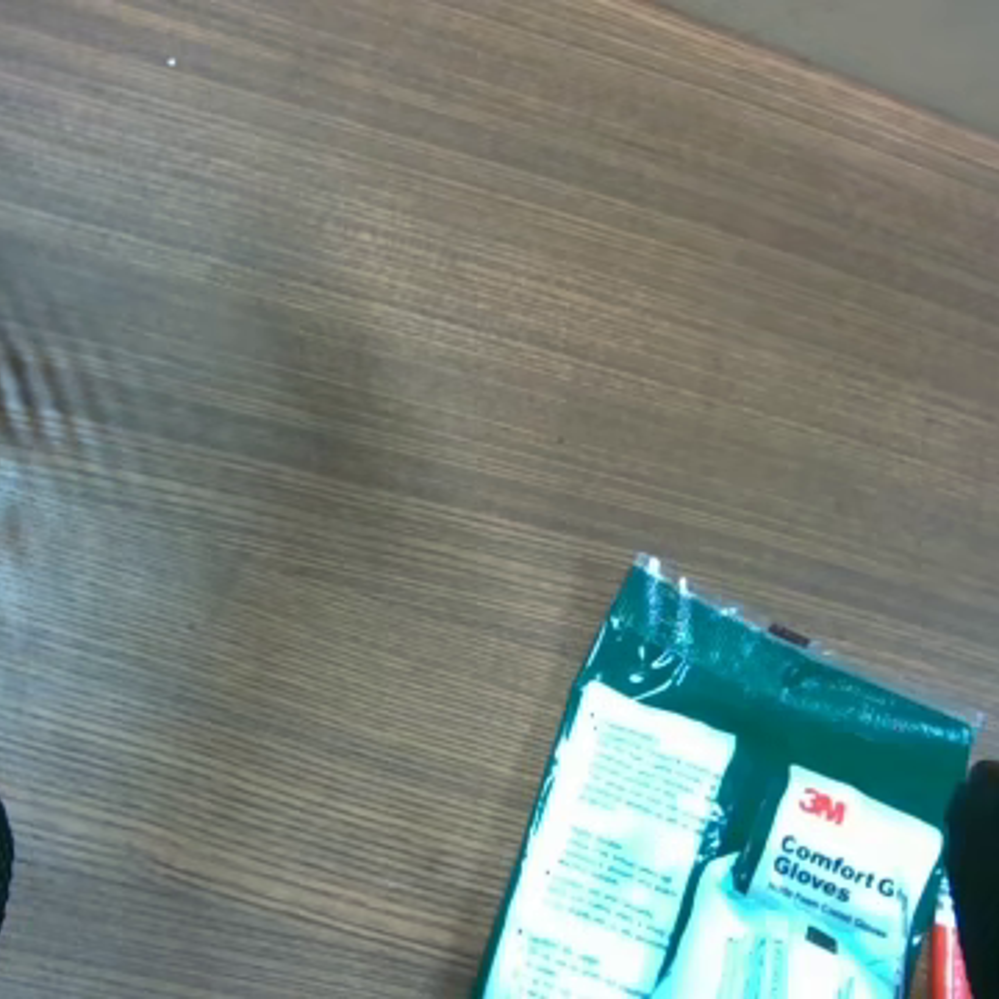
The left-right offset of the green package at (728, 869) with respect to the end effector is 0.08 metres to the right.
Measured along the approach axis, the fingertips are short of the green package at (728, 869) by 0.13 metres.
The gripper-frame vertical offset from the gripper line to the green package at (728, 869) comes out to 0.15 metres down.
